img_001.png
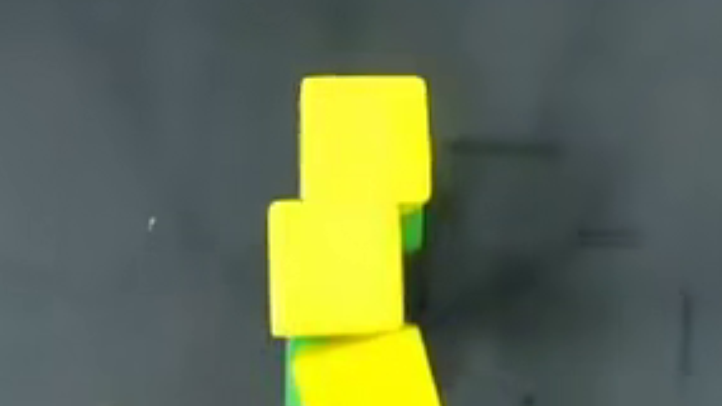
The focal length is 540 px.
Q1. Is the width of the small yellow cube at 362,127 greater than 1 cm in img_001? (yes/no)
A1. Yes

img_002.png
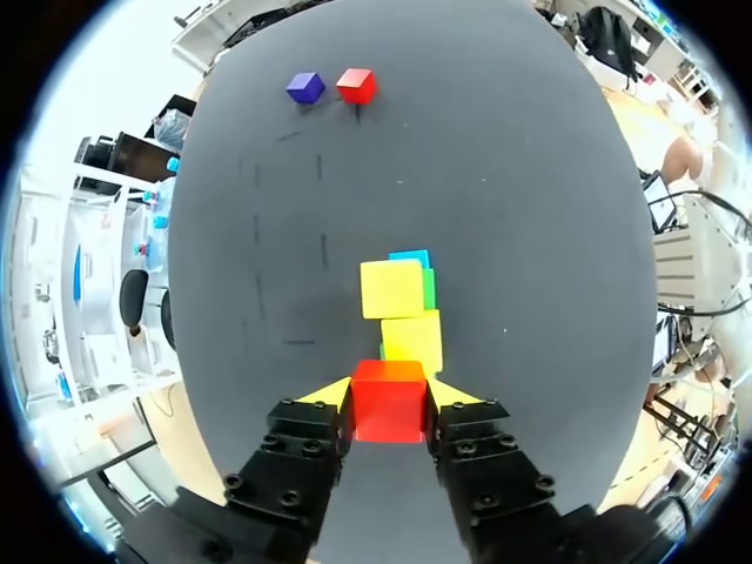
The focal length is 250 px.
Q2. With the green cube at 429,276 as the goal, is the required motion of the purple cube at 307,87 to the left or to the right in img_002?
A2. Right

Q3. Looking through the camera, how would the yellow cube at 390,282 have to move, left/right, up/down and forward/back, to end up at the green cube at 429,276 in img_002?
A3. 2.5 cm to the right, 0.4 cm up, 3.1 cm forward

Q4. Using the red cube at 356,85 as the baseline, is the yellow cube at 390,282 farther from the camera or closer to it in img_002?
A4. Closer

